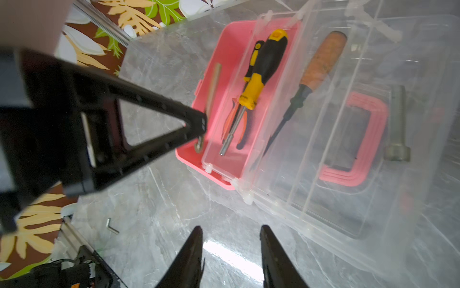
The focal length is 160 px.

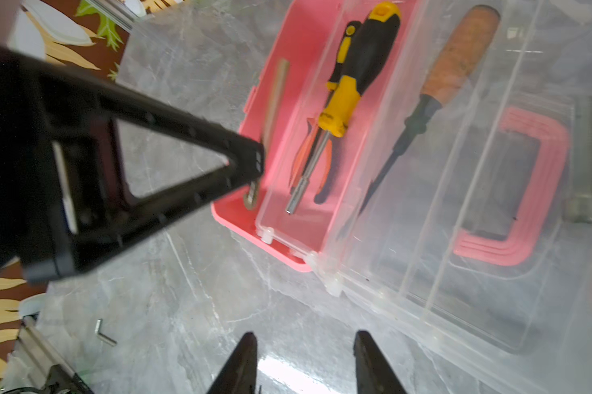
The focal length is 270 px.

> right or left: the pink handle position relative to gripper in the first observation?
right
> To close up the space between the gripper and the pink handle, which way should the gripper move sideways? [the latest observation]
right
